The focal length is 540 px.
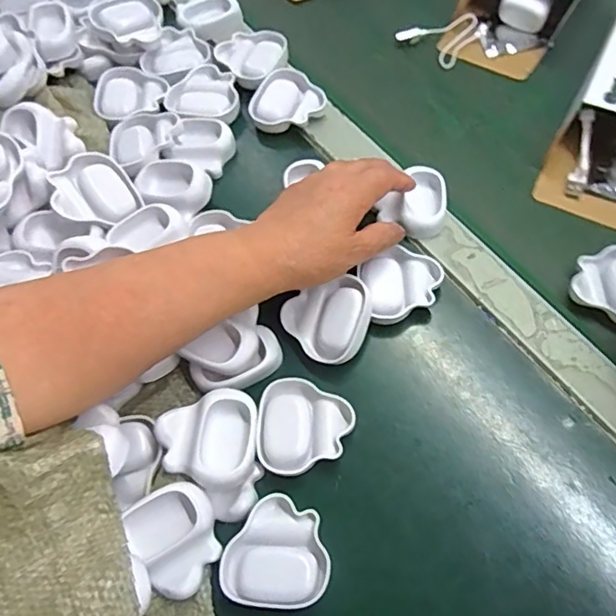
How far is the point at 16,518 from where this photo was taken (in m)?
0.284

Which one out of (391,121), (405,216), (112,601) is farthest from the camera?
(391,121)

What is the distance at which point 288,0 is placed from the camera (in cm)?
59.2

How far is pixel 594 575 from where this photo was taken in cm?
29.3

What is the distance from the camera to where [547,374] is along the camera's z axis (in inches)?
14.13

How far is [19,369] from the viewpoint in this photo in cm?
30.2

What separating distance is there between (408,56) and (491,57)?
7.9 cm

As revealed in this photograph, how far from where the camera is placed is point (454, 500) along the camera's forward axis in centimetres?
32.6

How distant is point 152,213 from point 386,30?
290 millimetres

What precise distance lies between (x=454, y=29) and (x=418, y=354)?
1.112 ft

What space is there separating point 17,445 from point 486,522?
0.885ft

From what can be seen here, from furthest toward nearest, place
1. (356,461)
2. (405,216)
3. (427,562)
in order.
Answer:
1. (405,216)
2. (356,461)
3. (427,562)

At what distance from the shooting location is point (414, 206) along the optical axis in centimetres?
43.8

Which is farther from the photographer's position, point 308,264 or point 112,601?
point 308,264

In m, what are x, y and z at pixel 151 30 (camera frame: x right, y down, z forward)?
(-0.140, -0.252, 0.541)

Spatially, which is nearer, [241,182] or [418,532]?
[418,532]

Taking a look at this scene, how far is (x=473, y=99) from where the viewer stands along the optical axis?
49.6 centimetres

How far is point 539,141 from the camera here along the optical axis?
45.9 cm

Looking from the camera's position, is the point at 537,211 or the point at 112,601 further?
the point at 537,211

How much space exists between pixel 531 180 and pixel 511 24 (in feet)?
0.586

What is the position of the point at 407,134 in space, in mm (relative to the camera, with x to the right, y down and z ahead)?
(89, -151, 480)

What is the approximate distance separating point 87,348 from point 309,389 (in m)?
0.139

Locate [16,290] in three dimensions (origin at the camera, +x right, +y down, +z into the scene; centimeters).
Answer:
(-16.0, -0.8, 32.5)
